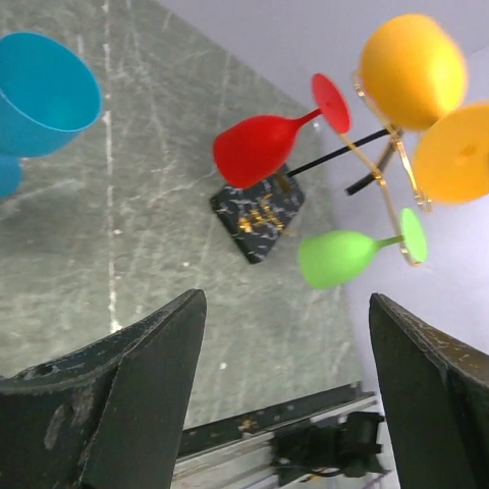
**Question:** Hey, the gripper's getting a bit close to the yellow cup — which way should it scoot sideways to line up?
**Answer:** right

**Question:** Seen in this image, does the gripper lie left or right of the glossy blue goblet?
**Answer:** right

